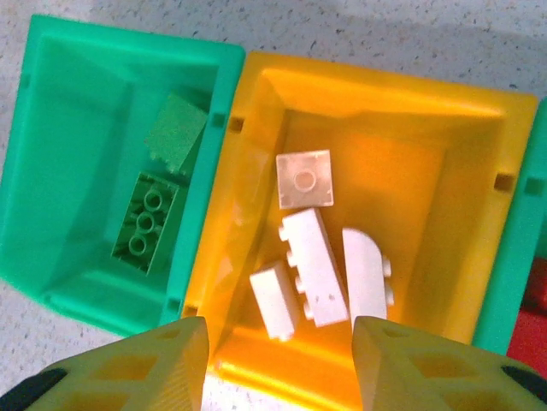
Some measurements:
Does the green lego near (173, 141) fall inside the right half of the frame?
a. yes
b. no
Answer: b
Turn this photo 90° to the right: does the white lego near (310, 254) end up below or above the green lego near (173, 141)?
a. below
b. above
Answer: a
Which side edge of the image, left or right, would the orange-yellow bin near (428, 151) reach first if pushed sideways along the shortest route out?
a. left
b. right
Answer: b
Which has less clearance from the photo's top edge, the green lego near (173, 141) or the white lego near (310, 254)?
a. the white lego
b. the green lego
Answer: b
